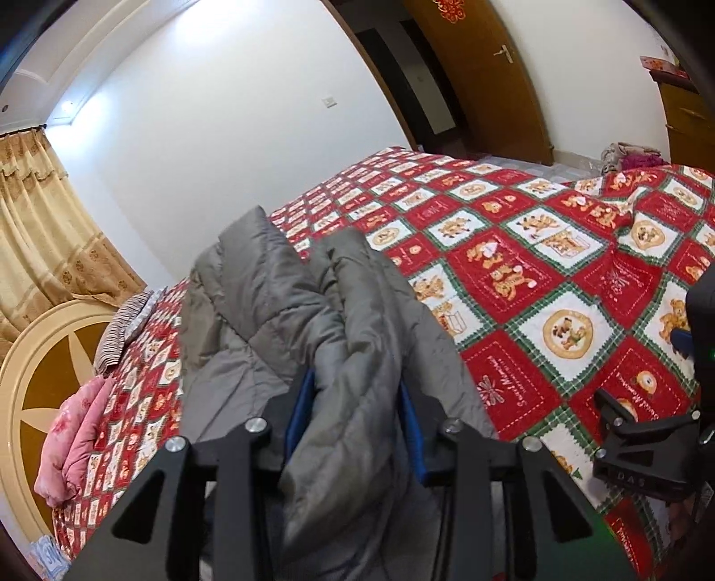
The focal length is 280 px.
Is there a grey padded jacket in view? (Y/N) Y.
